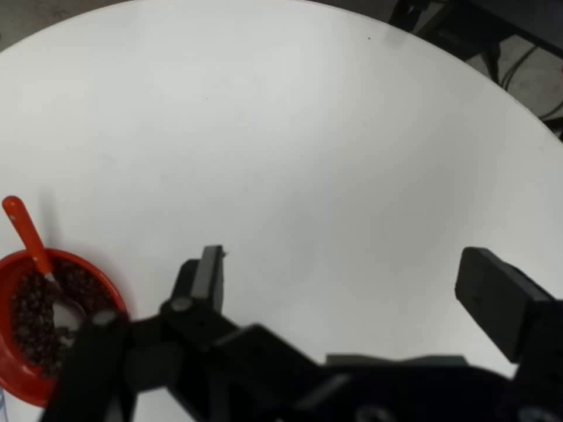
farther from lens, the red-handled spoon at (23,225) or the point at (12,163) = the point at (12,163)
the point at (126,384)/the point at (470,108) farther from lens = the point at (470,108)
the point at (376,152) distance from viewpoint = 0.417 m
